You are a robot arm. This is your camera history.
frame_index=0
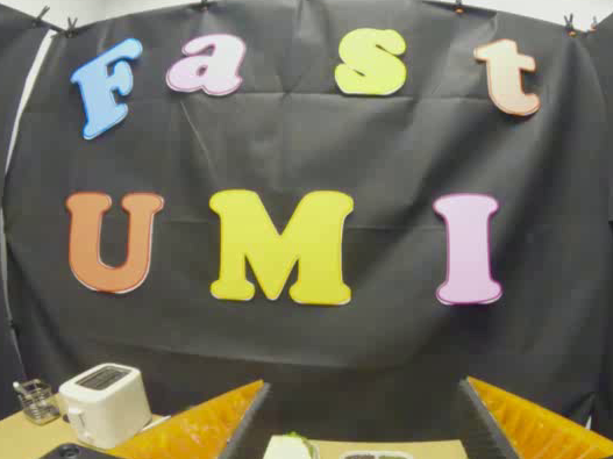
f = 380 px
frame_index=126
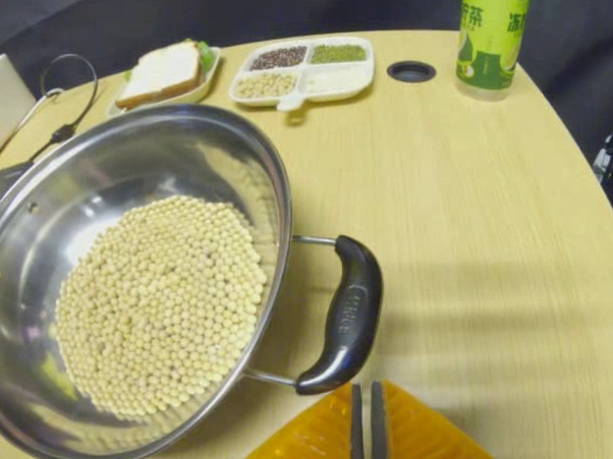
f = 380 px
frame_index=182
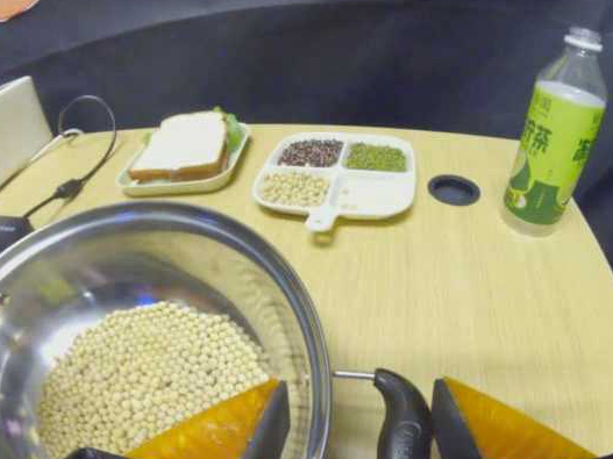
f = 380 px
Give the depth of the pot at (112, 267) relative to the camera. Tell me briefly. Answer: It's about 253 mm away.
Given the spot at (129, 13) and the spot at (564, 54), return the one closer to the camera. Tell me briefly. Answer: That would be the spot at (564, 54).
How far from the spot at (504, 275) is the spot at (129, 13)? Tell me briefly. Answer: I'd say 725 mm.
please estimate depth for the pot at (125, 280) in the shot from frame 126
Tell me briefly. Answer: Looks like 250 mm.
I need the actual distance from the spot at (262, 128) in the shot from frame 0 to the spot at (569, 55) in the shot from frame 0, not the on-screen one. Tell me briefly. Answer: About 987 mm apart.
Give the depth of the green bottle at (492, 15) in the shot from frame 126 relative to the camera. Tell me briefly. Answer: Depth: 245 mm.
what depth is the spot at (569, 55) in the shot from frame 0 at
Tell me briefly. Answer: I'd estimate 837 mm.
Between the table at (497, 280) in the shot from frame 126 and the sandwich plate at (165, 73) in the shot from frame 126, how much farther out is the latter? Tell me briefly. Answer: Roughly 201 mm farther from the camera.
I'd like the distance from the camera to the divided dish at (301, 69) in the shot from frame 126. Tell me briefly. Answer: About 388 mm from the camera.
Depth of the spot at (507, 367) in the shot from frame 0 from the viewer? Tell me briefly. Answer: 801 mm.
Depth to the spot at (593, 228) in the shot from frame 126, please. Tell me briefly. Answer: Its depth is about 214 mm.
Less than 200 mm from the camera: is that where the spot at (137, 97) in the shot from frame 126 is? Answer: no
